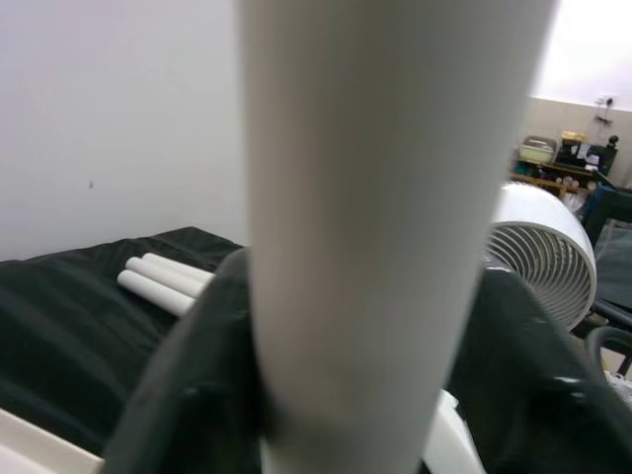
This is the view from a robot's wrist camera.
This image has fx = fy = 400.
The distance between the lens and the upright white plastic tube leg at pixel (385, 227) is 5.5cm.
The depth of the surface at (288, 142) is 5.5cm.
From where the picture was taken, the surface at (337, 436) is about 6.2cm away.
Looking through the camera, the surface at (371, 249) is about 5.7cm away.
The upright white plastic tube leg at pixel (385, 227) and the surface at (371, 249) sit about 0.4cm from each other.
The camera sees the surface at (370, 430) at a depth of 6.2cm.
